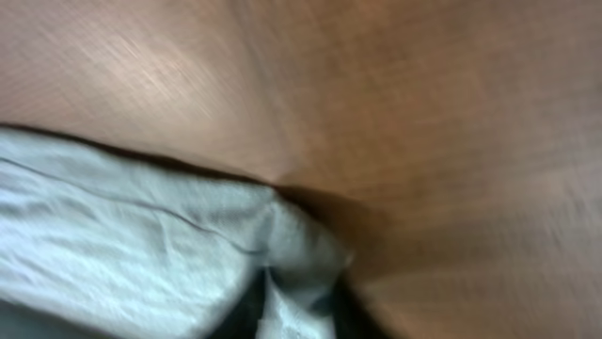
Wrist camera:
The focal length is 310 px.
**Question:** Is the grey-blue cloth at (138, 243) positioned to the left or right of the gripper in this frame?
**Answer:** left

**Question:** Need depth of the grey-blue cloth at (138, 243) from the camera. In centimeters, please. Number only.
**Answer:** 11.6

